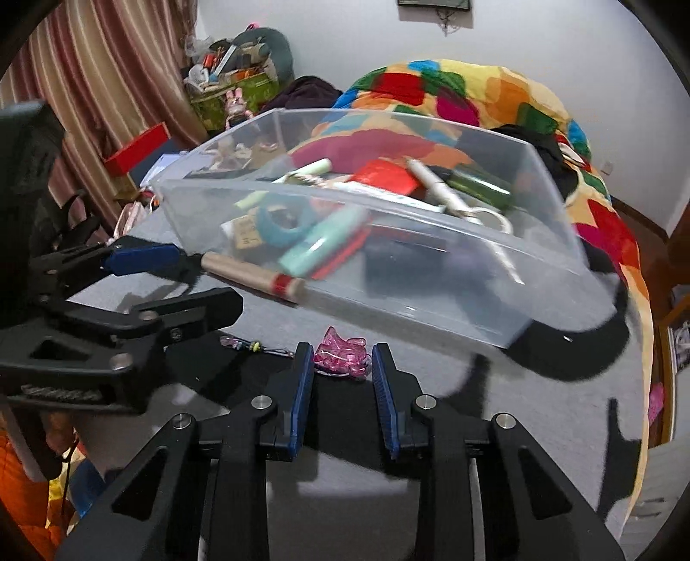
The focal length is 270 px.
For this image, determine the depth of the surface at (x=387, y=164). Report lengths in cm.
Answer: The surface at (x=387, y=164) sits about 21.1 centimetres away.
For this image, determine the depth of the surface at (x=210, y=130). Report lengths in cm.
Answer: The surface at (x=210, y=130) sits about 151.4 centimetres away.
For this image, determine the depth of the surface at (x=502, y=407). Report lengths in cm.
Answer: The surface at (x=502, y=407) sits about 10.7 centimetres away.
For this image, determine the depth of the surface at (x=303, y=142). Report lengths in cm.
Answer: The surface at (x=303, y=142) sits about 25.2 centimetres away.
For this image, determine the depth of the surface at (x=484, y=146). Report lengths in cm.
Answer: The surface at (x=484, y=146) sits about 17.8 centimetres away.
For this image, determine the depth of the surface at (x=410, y=211). Report lengths in cm.
Answer: The surface at (x=410, y=211) sits about 9.2 centimetres away.
